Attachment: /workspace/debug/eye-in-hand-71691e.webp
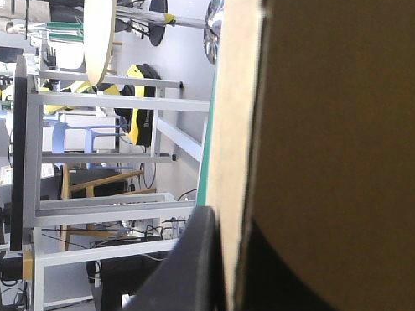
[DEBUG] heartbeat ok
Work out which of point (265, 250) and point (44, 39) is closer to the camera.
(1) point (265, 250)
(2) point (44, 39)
1
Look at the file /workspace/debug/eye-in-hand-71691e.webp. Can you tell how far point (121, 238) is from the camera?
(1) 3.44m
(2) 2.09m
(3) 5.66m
1
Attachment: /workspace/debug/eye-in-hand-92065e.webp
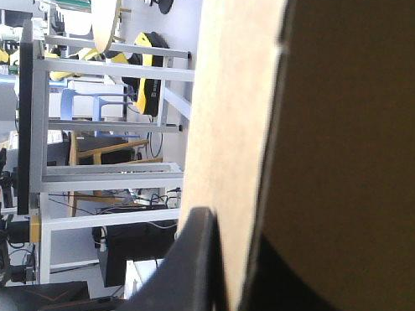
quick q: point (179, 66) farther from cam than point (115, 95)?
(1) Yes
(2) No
2
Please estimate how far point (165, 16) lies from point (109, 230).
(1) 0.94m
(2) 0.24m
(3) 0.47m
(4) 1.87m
4
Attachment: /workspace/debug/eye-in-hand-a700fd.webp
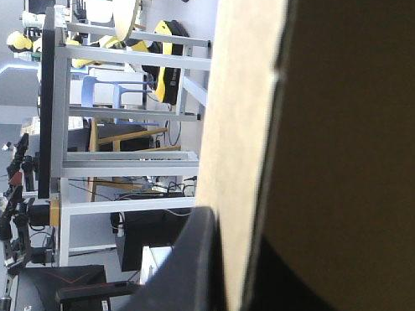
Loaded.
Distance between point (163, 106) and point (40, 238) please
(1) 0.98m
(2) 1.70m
2
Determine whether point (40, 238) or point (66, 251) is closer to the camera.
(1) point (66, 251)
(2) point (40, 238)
1
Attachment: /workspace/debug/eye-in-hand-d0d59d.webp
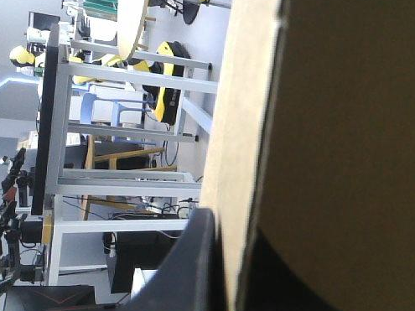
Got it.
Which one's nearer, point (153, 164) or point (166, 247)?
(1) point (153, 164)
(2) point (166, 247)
2
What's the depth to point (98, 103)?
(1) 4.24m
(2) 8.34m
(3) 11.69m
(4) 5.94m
1
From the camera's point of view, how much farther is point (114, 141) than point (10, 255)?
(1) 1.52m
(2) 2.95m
1
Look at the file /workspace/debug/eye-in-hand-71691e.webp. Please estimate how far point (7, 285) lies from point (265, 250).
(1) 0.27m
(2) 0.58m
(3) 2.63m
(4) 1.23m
3
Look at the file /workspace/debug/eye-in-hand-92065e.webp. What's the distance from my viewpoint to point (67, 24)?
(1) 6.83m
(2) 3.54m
2
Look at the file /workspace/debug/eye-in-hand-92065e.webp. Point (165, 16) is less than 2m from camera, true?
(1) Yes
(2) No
2
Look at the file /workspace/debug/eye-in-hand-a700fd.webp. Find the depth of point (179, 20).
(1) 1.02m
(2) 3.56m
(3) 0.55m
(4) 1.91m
2
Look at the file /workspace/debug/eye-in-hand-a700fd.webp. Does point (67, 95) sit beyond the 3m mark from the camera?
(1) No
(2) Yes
1
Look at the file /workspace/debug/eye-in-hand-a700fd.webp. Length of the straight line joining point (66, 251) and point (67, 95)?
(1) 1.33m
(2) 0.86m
2
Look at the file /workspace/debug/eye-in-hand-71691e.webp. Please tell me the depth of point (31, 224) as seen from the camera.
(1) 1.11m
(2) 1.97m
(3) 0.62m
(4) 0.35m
2
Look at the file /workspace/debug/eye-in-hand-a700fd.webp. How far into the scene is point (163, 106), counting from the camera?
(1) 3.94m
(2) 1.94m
1
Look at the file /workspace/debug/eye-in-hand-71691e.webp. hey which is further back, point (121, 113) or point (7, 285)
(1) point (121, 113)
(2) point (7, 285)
1
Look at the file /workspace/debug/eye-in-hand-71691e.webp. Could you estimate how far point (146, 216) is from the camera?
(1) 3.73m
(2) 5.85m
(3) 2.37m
3
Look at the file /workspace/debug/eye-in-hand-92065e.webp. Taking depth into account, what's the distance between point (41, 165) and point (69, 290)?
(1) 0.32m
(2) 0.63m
2
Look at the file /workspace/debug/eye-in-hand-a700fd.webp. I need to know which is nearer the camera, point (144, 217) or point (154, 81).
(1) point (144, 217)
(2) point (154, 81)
1
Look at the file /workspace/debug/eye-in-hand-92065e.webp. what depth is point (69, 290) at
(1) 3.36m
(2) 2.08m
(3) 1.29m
2
